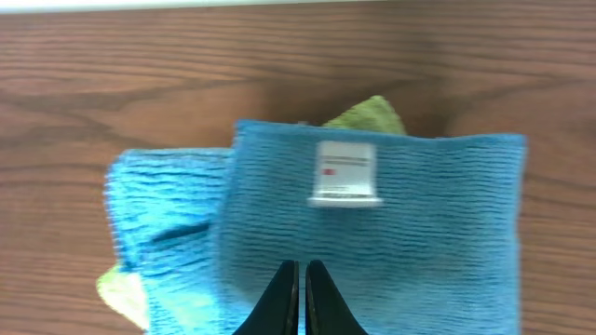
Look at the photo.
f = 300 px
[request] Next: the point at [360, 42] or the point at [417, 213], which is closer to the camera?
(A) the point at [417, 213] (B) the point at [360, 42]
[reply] (A) the point at [417, 213]
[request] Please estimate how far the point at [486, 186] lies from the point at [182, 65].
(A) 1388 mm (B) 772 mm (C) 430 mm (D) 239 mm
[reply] (D) 239 mm
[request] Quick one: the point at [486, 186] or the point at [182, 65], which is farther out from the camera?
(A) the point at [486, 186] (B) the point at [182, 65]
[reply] (B) the point at [182, 65]
